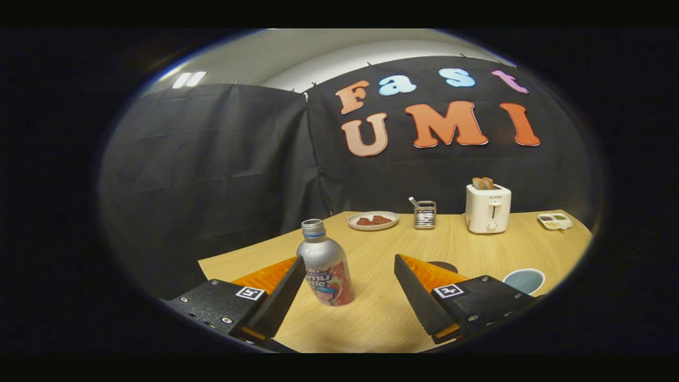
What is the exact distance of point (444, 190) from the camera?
2.553ft

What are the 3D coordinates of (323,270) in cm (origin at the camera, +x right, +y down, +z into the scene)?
(-2.8, 11.5, 22.2)

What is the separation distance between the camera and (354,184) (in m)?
1.158

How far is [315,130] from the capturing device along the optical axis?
4.142 feet

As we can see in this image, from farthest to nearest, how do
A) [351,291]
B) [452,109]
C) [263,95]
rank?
[263,95], [452,109], [351,291]

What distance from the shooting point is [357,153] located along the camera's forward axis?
42.63 inches

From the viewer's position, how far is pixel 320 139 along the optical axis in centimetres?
125.6

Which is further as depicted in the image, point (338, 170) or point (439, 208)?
point (338, 170)

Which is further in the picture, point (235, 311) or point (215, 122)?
point (215, 122)

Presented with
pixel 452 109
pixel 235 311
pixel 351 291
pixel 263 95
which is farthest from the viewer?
pixel 263 95

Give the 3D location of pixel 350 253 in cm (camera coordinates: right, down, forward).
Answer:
(2.1, 19.3, 50.1)

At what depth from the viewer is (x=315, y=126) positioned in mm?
1256

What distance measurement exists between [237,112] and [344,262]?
48.34 inches

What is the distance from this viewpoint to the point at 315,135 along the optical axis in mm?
1274

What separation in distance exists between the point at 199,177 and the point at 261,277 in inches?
39.91

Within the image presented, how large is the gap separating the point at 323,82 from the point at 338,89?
221mm

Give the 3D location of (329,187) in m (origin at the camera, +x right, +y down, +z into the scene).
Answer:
(-0.103, -0.092, 1.309)

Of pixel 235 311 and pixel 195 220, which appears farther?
pixel 195 220

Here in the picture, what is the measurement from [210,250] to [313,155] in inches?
43.07

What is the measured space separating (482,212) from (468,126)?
55.0 cm

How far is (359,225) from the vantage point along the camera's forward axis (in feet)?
2.274

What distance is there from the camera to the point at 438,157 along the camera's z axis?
2.514 feet

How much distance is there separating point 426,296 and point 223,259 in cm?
65.0
